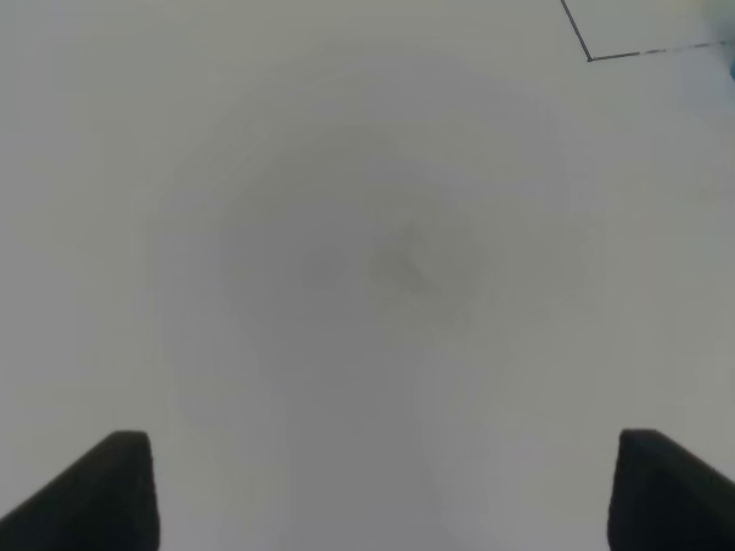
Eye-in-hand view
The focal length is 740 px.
What is the true 3D distance from the point at x=419, y=423 to the point at x=701, y=429, in centimeters? Return JSON. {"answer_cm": 13.4}
Let me know the depth of the point at x=419, y=423. (Unit: centimeters) Return JSON. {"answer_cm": 36.9}
From the camera's viewpoint, is the point at x=192, y=234 closer in than the point at x=701, y=429? Return JSON. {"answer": false}
distance from the point at x=192, y=234 to the point at x=447, y=22, in centimeters? Return JSON. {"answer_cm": 24.6}
Depth estimate for the point at x=628, y=406, please. (Unit: centimeters) Return JSON. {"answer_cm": 36.7}
depth of the point at x=557, y=513
(Unit: centimeters) Return JSON. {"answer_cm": 34.1}
